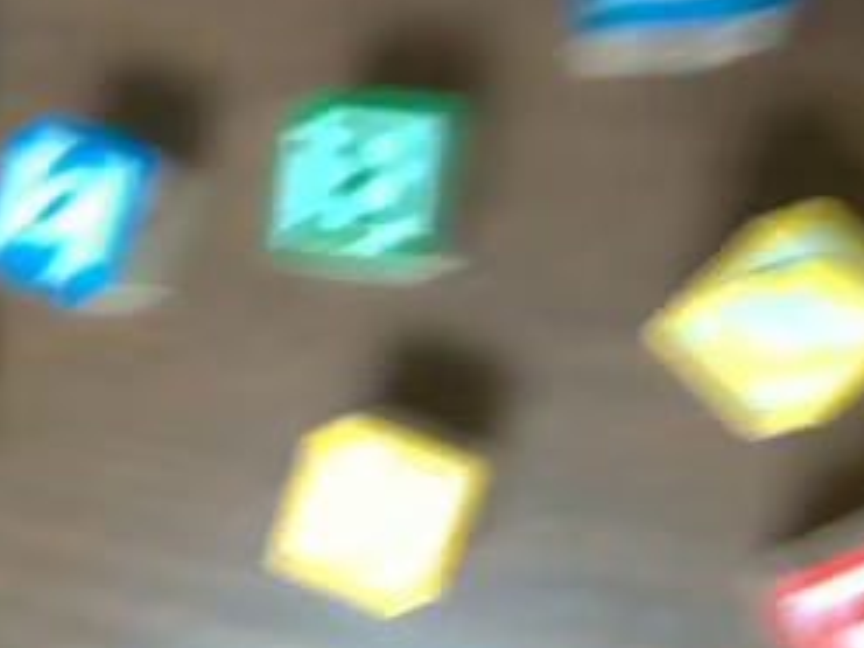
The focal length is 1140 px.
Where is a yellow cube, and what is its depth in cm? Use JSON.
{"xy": [806, 309], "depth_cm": 19.2}
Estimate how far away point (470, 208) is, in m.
0.237
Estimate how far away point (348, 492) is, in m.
0.220
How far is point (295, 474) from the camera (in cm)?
25.5
